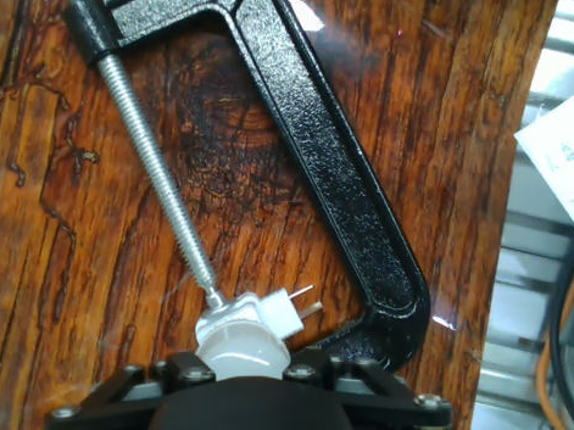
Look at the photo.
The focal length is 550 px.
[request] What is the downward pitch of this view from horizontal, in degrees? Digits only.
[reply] 87
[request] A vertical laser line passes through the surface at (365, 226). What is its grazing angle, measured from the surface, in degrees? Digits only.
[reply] 88
